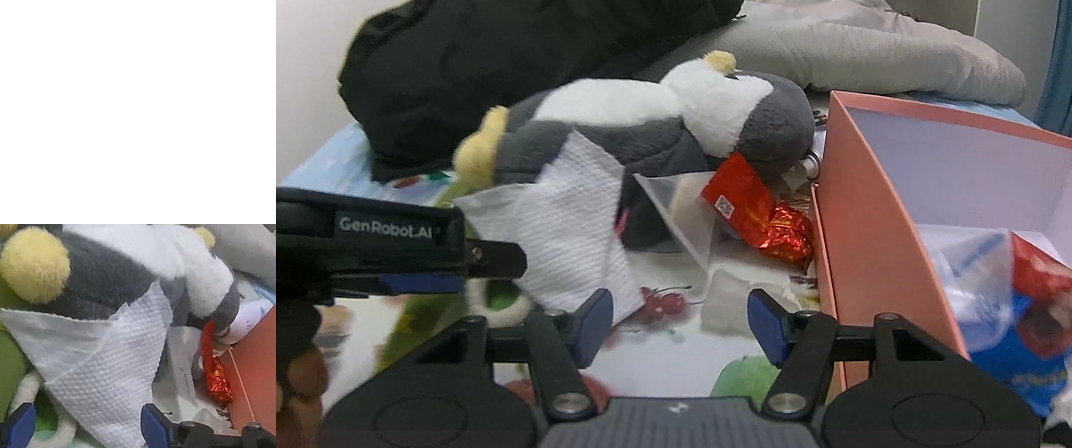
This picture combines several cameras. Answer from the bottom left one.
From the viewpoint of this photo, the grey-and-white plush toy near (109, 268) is 20 centimeters away.
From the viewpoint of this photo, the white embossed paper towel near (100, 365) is 18 centimeters away.
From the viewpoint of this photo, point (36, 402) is 19 centimeters away.
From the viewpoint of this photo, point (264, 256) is 68 centimeters away.
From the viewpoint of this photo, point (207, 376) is 31 centimeters away.
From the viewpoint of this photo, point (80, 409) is 19 centimeters away.
